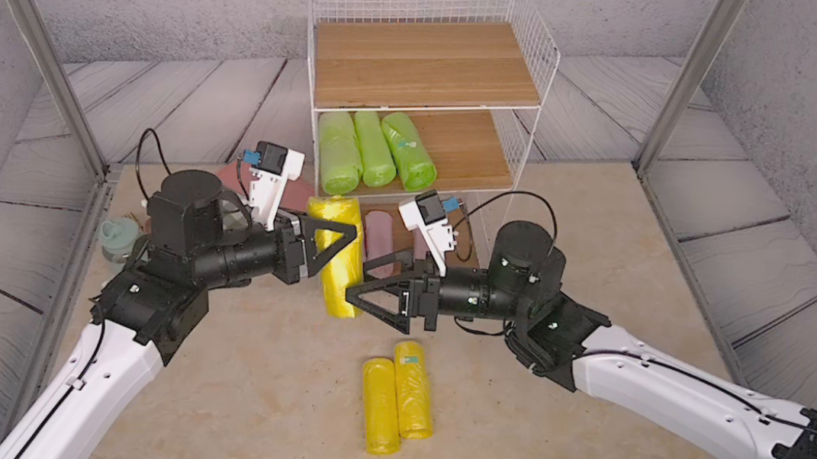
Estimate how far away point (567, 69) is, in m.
1.100
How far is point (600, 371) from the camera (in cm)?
54.5
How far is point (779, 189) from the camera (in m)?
0.899
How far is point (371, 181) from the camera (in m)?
0.850
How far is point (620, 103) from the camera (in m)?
1.168
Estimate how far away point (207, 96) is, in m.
1.144
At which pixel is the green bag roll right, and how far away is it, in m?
(378, 169), 0.840 m
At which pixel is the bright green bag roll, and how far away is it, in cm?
(417, 172), 83.9 cm
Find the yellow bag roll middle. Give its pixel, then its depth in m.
(381, 404), 0.856 m
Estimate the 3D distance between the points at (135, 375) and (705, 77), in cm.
110.3
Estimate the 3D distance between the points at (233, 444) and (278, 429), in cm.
6.9
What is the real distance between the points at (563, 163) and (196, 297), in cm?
97.6
